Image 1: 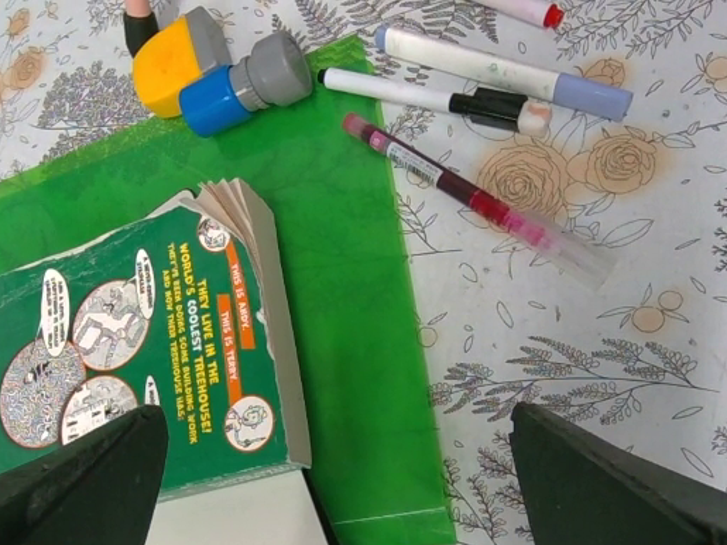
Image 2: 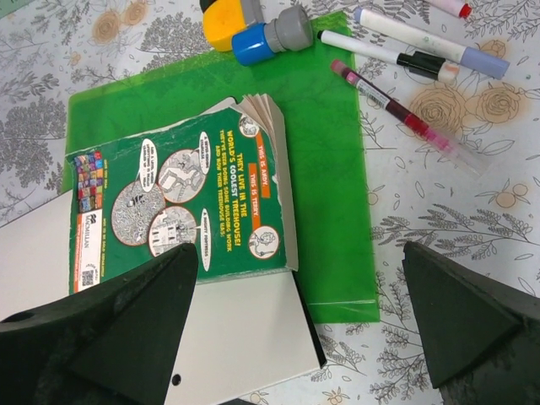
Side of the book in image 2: left.
